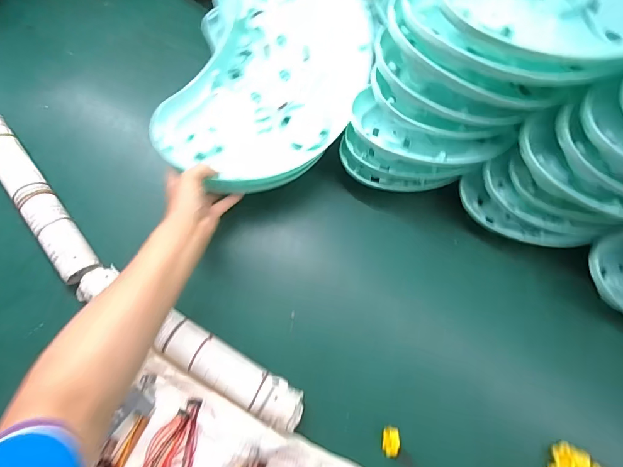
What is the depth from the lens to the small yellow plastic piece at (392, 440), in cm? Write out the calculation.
Edge pixels: (392, 426), (390, 458)
Real size parallel to the image plane ~ 3.9 cm
Size in pixels = sqrt((392 - 390)**2 + (458 - 426)**2) = 32 px
Focal length ~ 390 px
Distance = focal length * real size / size in pixels = 390 * 3.9 / 32 = 47.5 cm
